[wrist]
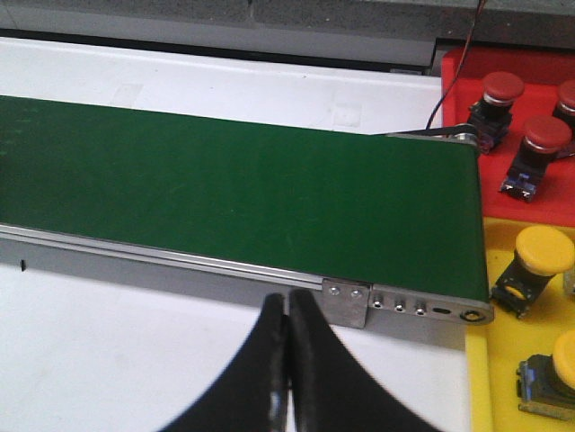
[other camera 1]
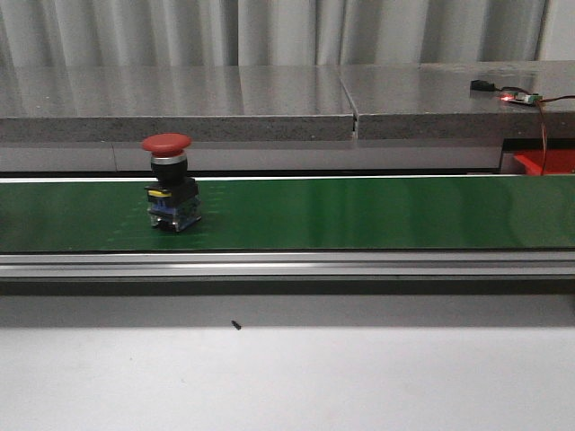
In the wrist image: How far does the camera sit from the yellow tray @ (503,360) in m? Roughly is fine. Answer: 0.33 metres
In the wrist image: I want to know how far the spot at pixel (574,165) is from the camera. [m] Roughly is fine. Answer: 0.45 metres
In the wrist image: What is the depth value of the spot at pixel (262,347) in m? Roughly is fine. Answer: 0.09 metres
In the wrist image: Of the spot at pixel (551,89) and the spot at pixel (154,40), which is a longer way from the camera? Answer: the spot at pixel (154,40)
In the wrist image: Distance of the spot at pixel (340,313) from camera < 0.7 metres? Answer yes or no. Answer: yes
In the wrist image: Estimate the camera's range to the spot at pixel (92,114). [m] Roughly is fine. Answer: 0.43 metres
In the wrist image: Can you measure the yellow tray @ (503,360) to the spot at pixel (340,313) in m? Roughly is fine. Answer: 0.12 metres
